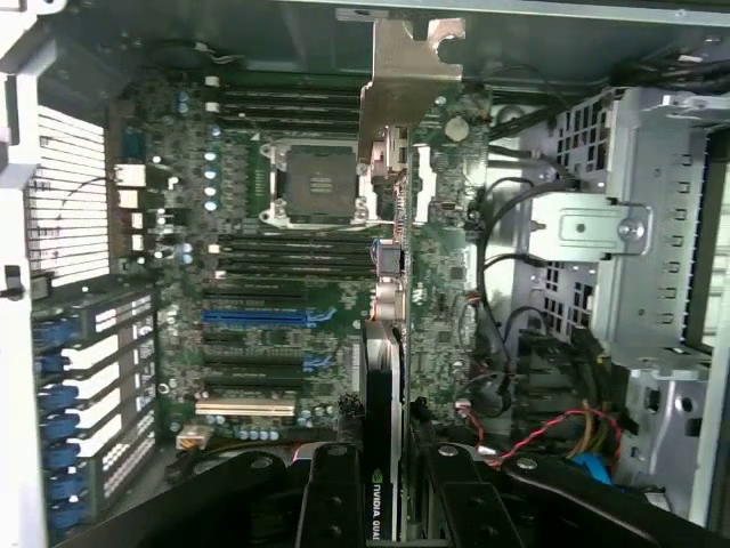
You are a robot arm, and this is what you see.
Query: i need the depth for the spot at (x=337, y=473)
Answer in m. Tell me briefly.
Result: The z-distance from the camera to the spot at (x=337, y=473) is 0.095 m.
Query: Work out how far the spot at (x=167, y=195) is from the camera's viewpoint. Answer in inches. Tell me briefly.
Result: The distance from the camera to the spot at (x=167, y=195) is 14.9 in.
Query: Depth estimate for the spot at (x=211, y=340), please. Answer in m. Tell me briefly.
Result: The camera is separated from the spot at (x=211, y=340) by 0.397 m.
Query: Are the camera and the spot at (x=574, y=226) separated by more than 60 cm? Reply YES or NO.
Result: NO.
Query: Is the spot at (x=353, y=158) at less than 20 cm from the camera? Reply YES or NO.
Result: NO.
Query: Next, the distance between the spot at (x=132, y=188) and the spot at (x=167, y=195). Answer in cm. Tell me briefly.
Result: From the spot at (x=132, y=188) to the spot at (x=167, y=195) it is 3.1 cm.
